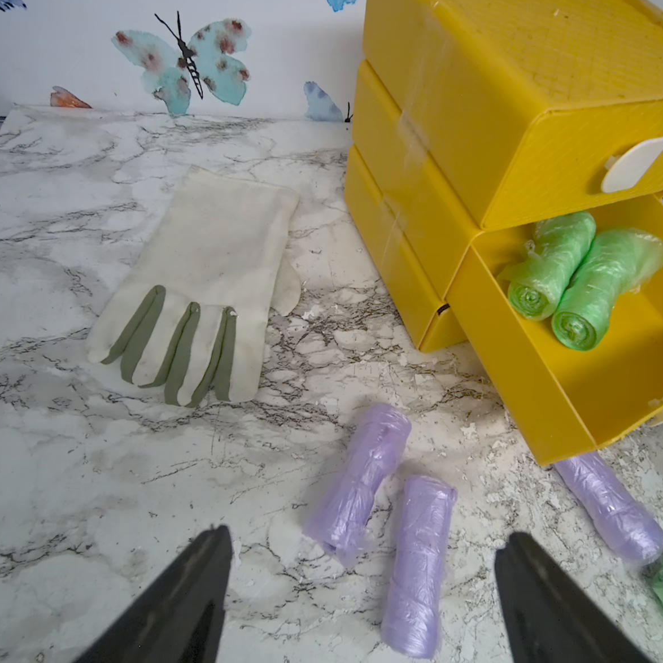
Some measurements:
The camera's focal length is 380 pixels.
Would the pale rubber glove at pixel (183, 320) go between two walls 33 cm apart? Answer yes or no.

Yes

